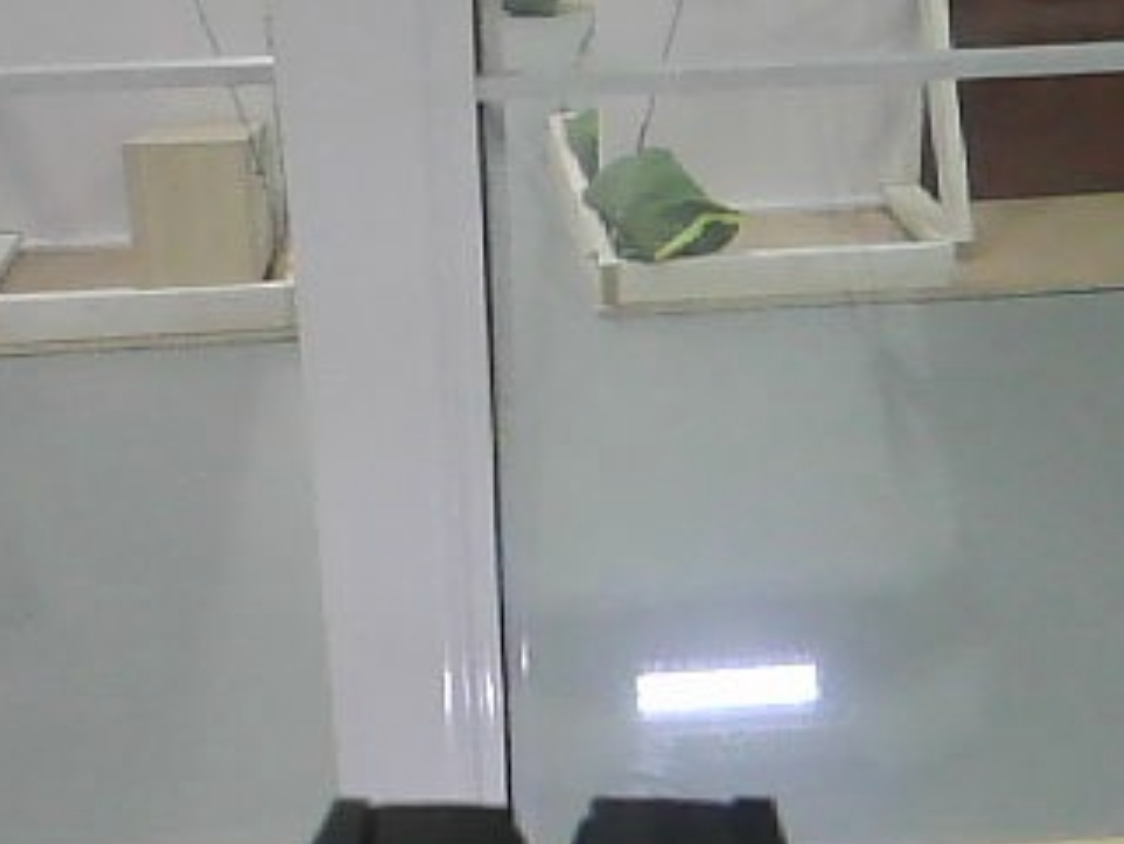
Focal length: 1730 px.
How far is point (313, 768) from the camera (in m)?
0.841
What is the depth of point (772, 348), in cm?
75.1
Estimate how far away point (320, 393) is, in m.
0.715
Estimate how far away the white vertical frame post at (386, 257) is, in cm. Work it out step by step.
True size ≈ 7.4 cm
Opposite edges: (295, 265), (480, 250)
Size in the image = sqrt((480 - 295)^2 + (265 - 250)^2) = 186 px
Distance = focal length * true size / size in the image = 1730 * 7.4 / 186 = 68.8 cm
